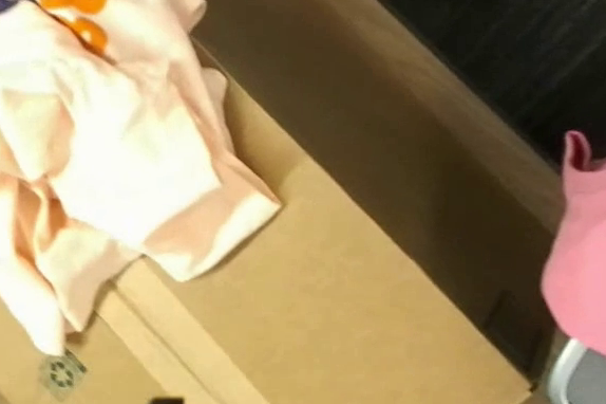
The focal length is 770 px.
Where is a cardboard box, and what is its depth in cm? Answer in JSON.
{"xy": [337, 374], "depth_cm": 51.0}
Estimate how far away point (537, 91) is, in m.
1.31
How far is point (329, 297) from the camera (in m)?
0.49
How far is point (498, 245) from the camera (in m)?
0.57
